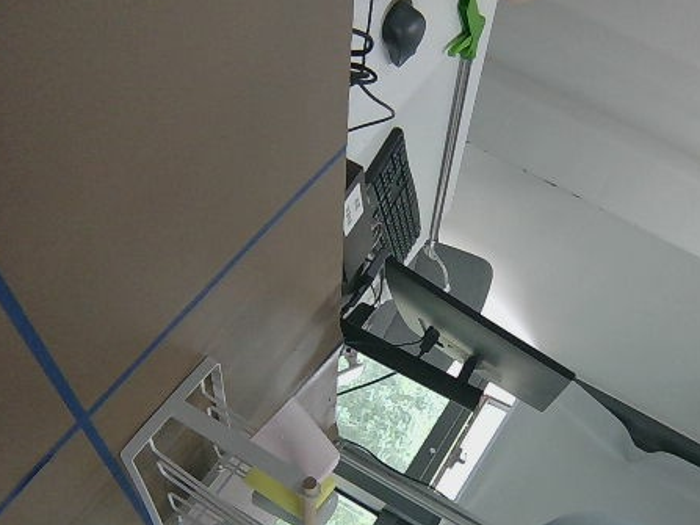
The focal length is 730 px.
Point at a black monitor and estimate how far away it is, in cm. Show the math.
Location: (490, 351)
Edge pixels: (393, 298), (551, 398)
Size in the image = √((551 - 393)² + (398 - 298)²) = 187 px
Real size ≈ 31.5 cm
Distance from the camera = focal length · real size / size in the image = 730 · 31.5 / 187 = 123.0 cm
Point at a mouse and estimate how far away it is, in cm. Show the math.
Location: (404, 25)
Edge pixels: (390, 57), (413, 6)
Size in the image = √((413 - 390)² + (57 - 6)²) = 56 px
Real size ≈ 7.7 cm
Distance from the camera = focal length · real size / size in the image = 730 · 7.7 / 56 = 100.4 cm
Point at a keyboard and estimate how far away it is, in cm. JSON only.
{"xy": [390, 177], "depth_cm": 125.1}
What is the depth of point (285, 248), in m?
0.792
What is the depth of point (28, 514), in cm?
59.0
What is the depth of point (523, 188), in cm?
243.4
